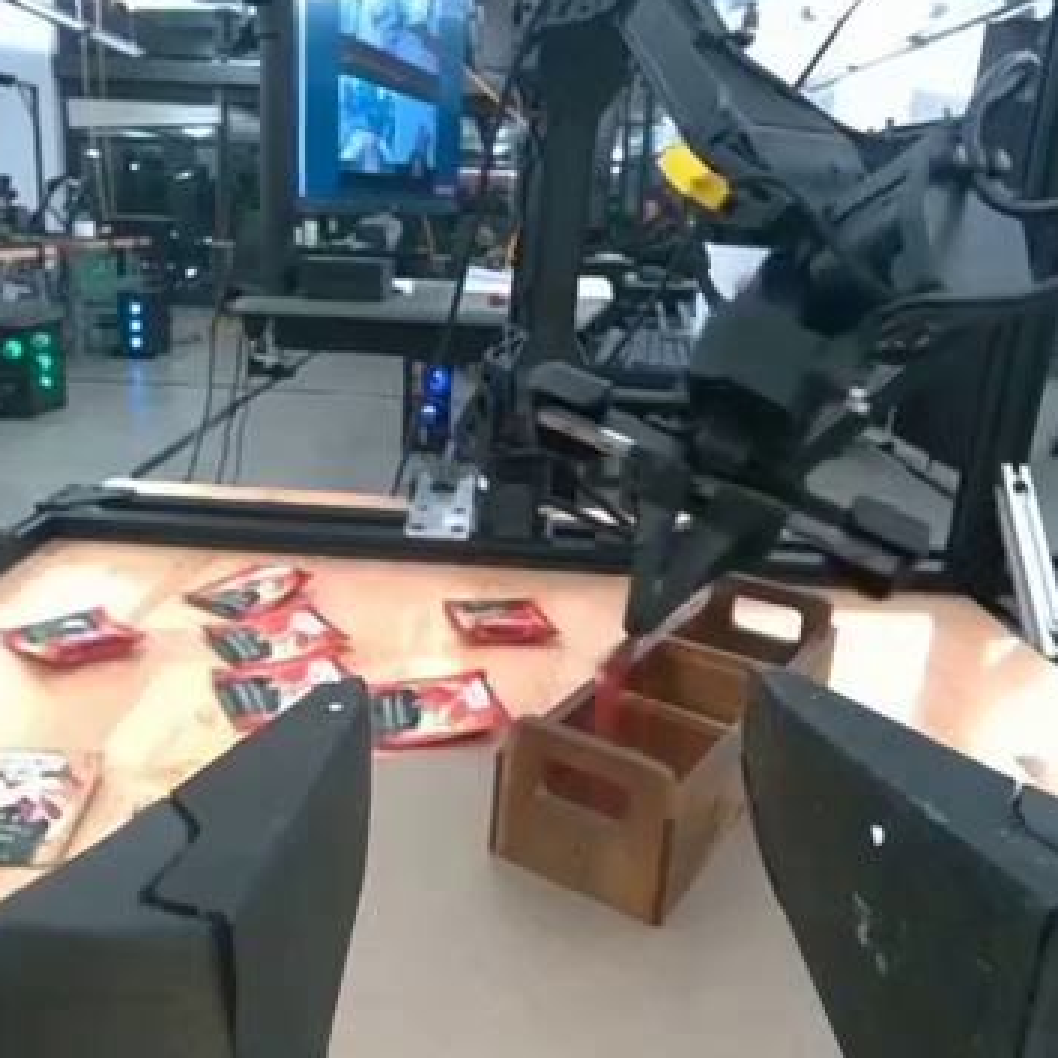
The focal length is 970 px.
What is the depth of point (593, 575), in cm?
74.8
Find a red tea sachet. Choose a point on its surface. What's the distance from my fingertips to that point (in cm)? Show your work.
Where the fingertips would meet: pixel (549, 697), depth ≈ 11.0 cm
Red tea sachet: pixel (488, 620), depth ≈ 63.9 cm
Forward = object depth − fingertip depth = 63.9 − 11.0 = 52.9 cm
Right of the fingertips ≈ 0.9 cm
Down from the fingertips ≈ 4.1 cm
Total distance = √(forward² + right² + down²) = √(52.9² + 0.9² + 4.1²) = 53.1 cm
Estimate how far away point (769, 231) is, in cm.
43.3
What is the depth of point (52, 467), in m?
3.850
